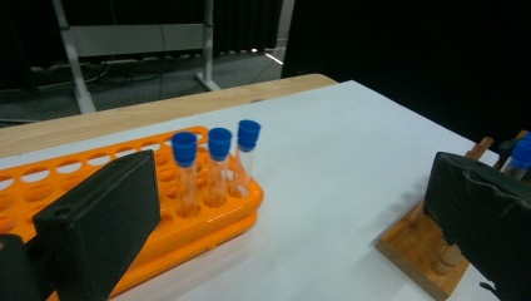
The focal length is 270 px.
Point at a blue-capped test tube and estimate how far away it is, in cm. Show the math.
Pixel: (183, 139)
Edge pixels: (175, 175), (195, 174)
Apparent size = √((195 − 175)² + (175 − 174)²) = 20 px
Real size ≈ 1.3 cm
Distance = focal length × real size ÷ apparent size = 270 × 1.3 ÷ 20 = 17.6 cm
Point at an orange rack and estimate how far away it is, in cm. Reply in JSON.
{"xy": [35, 182], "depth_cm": 20.9}
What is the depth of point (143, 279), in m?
0.197
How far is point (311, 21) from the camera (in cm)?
140.7
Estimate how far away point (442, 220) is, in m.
0.077
